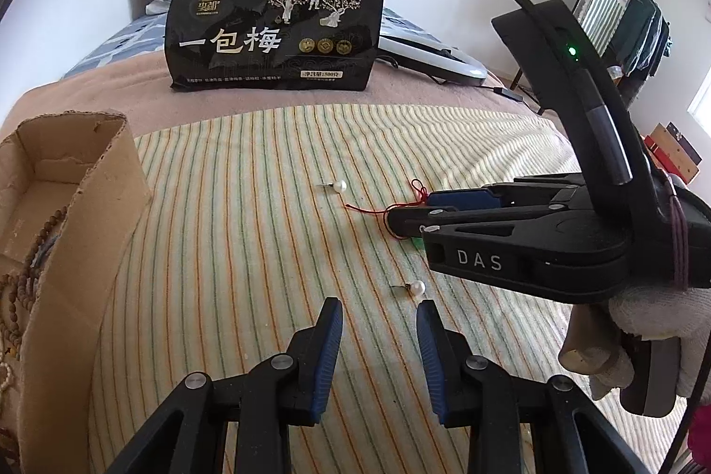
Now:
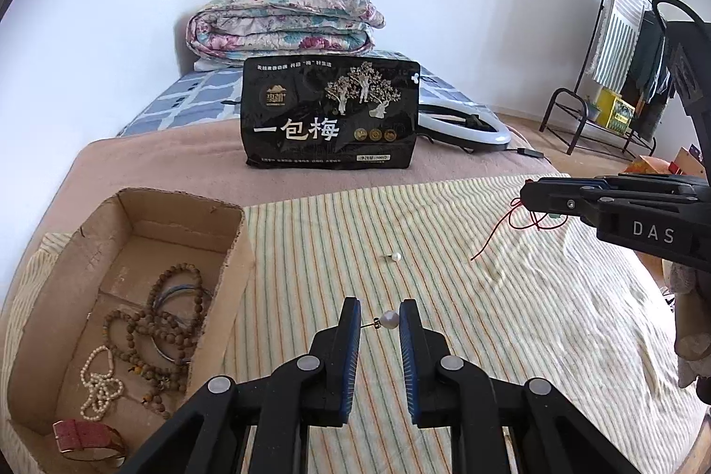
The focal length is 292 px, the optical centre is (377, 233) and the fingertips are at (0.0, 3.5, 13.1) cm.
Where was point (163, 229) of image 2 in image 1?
[58, 166]
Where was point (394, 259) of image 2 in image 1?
[337, 189]
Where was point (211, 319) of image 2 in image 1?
[53, 263]
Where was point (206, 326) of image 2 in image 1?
[45, 272]
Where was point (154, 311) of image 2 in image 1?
[31, 270]
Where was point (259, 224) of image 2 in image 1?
[167, 150]
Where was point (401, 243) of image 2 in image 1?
[348, 169]
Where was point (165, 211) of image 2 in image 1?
[57, 141]
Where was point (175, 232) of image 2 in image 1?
[68, 168]
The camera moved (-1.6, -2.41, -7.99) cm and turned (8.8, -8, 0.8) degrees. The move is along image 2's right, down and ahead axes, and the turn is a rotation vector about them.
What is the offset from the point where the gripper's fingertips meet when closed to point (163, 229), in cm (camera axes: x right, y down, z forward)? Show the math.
In image 1: (58, 166)
Lens distortion: too large to triangulate
Depth ≈ 23.2 cm
Right of the camera ≈ -21.2 cm
Down from the camera ≈ -0.5 cm
Offset = (right, down, depth) - fingertips = (-21.2, -0.5, 23.2) - (0.0, 3.5, 13.1) = (-21.2, -4.0, 10.1) cm
Between the fingers? no
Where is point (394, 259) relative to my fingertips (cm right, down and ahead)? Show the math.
In image 1: (337, 189)
Lens distortion: small
Without the rotation = (337, 189) rotated by (-8.8, 8, -0.8) degrees = (378, 235)
Shift in y = 235 - 259 = -24 px
Pixels from centre = 235 - 233 = 2 px
Depth = (focal length · move down - pixels from centre · move ahead) / shift = (292 · (-2.41) - 2 · (-7.99)) / (-24) = (-703.72 - (-15.98)) / (-24) = -687.74 / (-24) = 28.7 cm
Right of the camera = (x - centre x) · depth / focal length = (394 - 377) · 28.7 / 292 = 1.7 cm
Down from the camera = (y - centre y) · depth / focal length = (259 - 233) · 28.7 / 292 = 2.6 cm
Offset = (right, down, depth) - fingertips = (1.7, 2.6, 28.7) - (0.0, 3.5, 13.1) = (1.7, -0.9, 15.6) cm
Between the fingers? no
